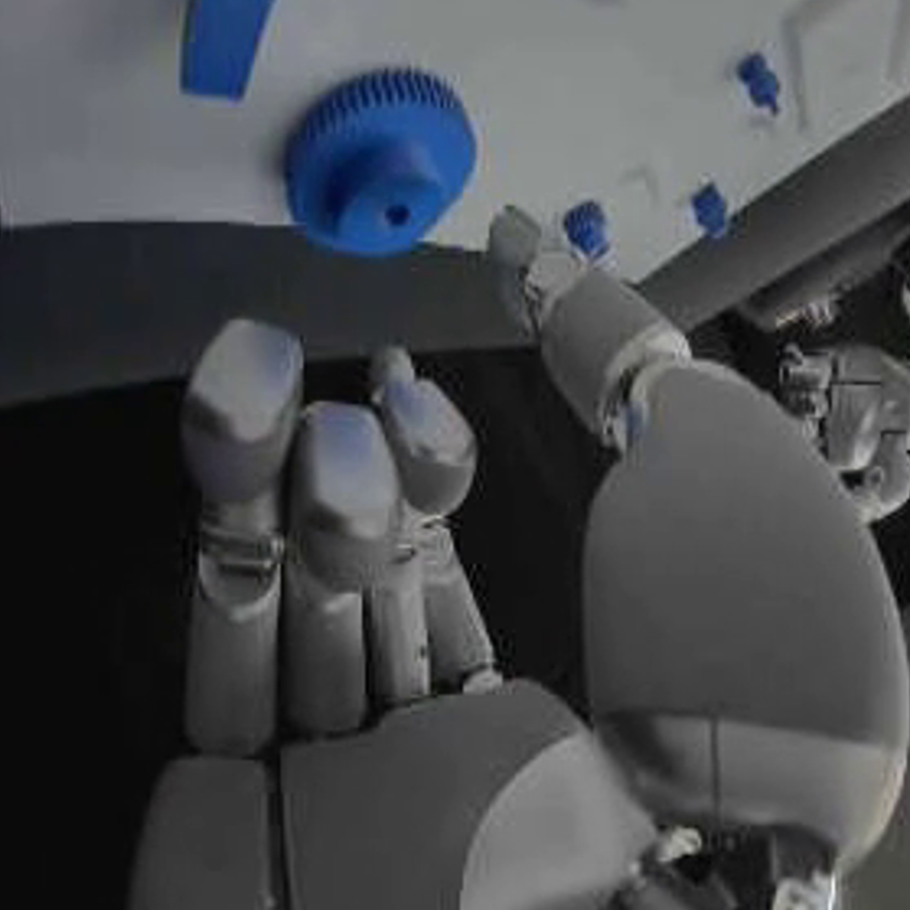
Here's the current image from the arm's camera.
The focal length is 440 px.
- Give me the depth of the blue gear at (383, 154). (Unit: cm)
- 11.2 centimetres
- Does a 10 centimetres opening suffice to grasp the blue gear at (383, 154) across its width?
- yes
